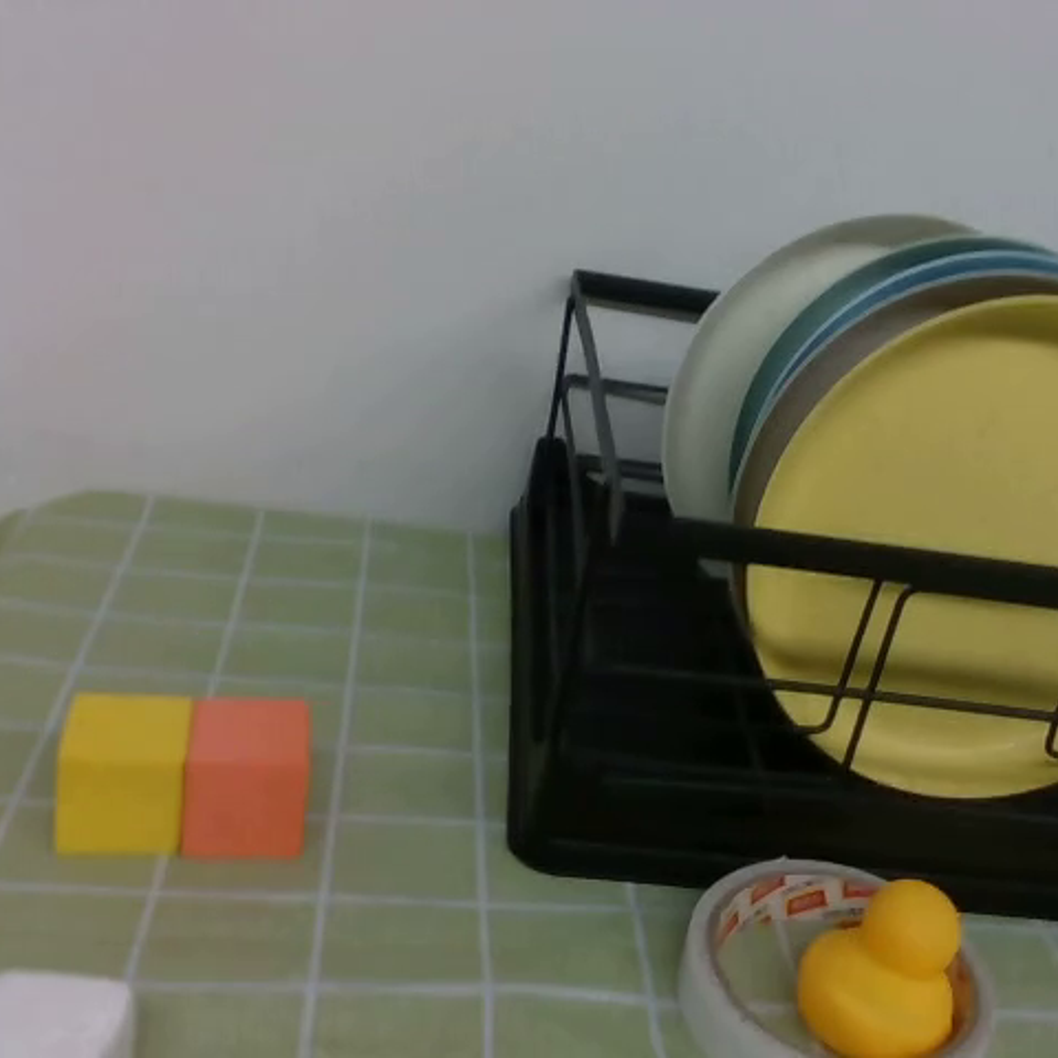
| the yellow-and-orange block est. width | 4.9 cm |
